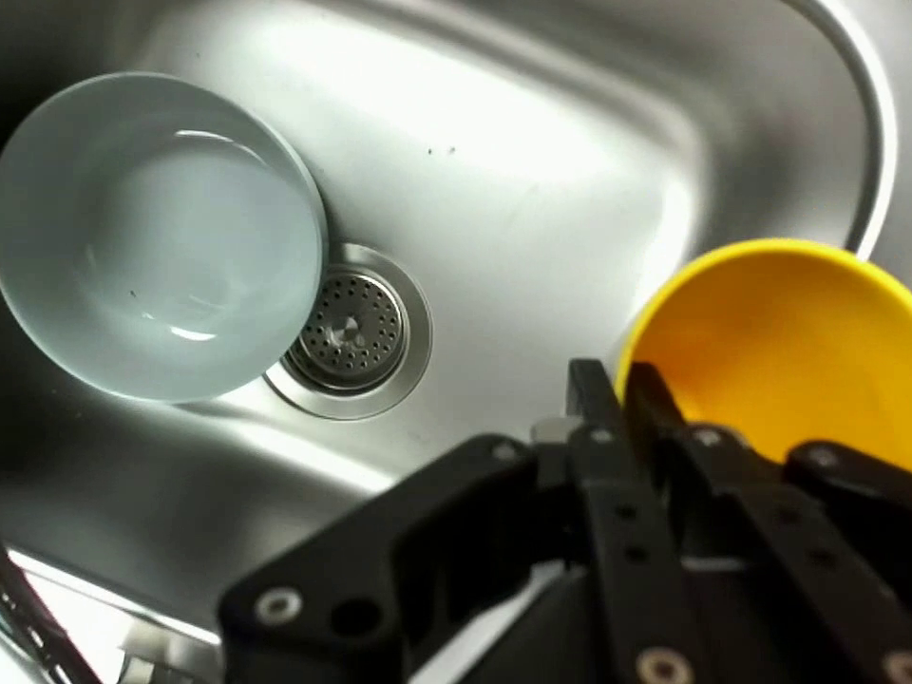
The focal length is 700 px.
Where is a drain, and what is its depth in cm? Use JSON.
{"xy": [348, 350], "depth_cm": 44.3}
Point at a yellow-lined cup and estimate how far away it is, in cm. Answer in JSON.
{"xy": [799, 350], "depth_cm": 18.9}
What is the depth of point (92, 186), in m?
0.41
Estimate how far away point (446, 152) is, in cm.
41.0
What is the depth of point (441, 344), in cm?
43.8
